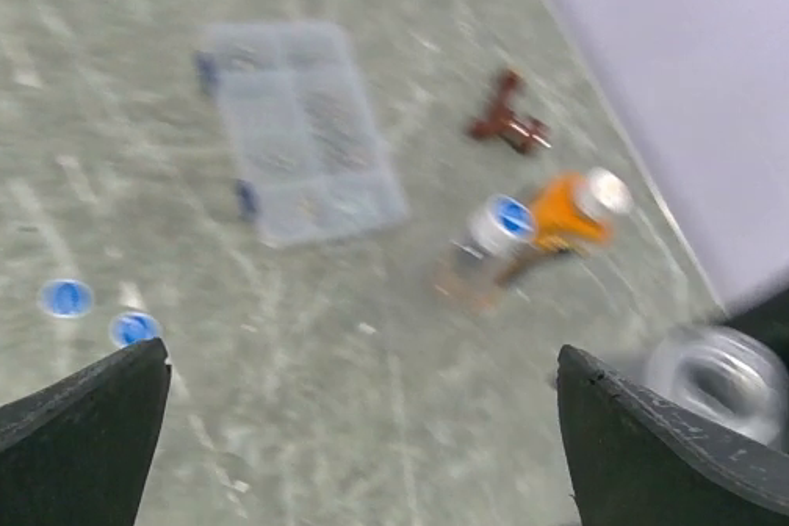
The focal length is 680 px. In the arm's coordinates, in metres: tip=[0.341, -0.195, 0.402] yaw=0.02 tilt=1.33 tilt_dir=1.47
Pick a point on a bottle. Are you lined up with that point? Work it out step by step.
Bottle: pixel (500, 232)
Spot straight below the gripper: (135, 506)
Error right in the image ≈ 0.166 m
Error up in the image ≈ 0.153 m
Image right, in the arm's axes = (cos(yaw), sin(yaw)) = (cos(0.02), sin(0.02)) = (1.000, 0.020)
Image up, in the arm's axes = (-sin(yaw), cos(yaw)) = (-0.020, 1.000)
Move = error right * image right + error up * image up = 0.166 * (1.000, 0.020) + 0.153 * (-0.020, 1.000) = (0.163, 0.156) m
New position = tip + move = (0.341, -0.195) + (0.163, 0.156) = (0.504, -0.039) m
Length of the move = sqrt(0.163^2 + 0.156^2) = 0.226 m
Lined up (within 0.02 m)? 0.226 >= 0.02, so no
